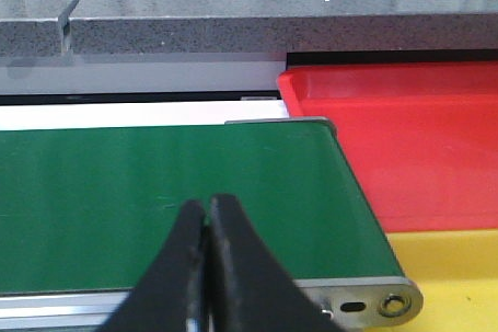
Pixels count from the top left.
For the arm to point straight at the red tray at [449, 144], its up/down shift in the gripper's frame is 14.2 cm down.
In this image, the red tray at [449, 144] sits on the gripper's right.
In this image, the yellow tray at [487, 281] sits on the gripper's right.
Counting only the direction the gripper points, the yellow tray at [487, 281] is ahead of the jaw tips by 17.8 cm.
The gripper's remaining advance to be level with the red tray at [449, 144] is 34.2 cm.
